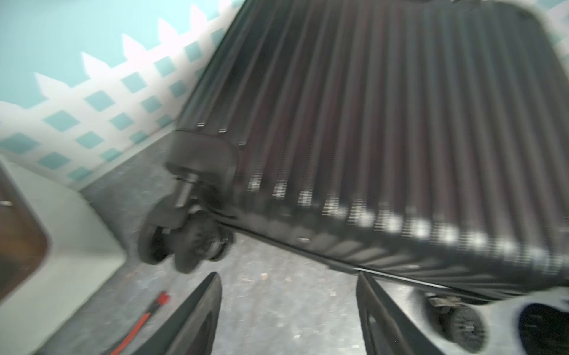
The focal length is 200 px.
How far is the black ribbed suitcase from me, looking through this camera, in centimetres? The black ribbed suitcase has a depth from the camera of 17.2 cm.
